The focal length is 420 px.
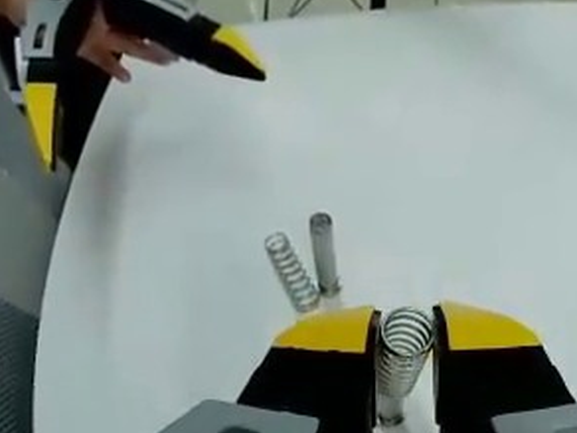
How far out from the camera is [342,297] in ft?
0.783

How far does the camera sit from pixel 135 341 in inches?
9.05

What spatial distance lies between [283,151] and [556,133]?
247 millimetres

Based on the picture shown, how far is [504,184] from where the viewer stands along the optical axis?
0.929ft

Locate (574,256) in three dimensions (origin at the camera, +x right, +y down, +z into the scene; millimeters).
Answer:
(181, 34, 228)

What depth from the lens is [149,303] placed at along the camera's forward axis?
0.248m

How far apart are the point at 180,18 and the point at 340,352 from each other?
25.4cm

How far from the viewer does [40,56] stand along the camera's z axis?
20.1 cm

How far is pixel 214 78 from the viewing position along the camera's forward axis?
44.6 cm

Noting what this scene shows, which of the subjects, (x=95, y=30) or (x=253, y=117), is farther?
(x=253, y=117)

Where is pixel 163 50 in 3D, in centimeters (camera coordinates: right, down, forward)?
(-10.3, -12.2, 30.0)

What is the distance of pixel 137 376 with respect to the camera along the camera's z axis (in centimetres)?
21.3

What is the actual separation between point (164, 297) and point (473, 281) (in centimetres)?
18.6

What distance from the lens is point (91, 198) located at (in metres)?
0.321

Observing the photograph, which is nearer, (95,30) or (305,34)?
(95,30)

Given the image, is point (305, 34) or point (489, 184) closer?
point (489, 184)

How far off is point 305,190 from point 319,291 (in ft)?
0.289

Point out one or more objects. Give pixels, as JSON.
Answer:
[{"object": "small coiled wire spring", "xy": [410, 341]}]
